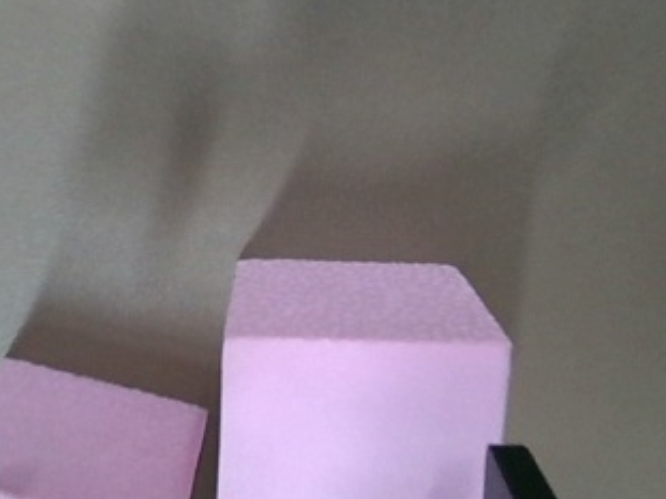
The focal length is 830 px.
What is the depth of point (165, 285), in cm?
22.9
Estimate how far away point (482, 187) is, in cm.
22.4
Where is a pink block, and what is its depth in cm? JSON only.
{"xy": [365, 377], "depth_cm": 17.0}
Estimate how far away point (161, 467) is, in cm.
20.1
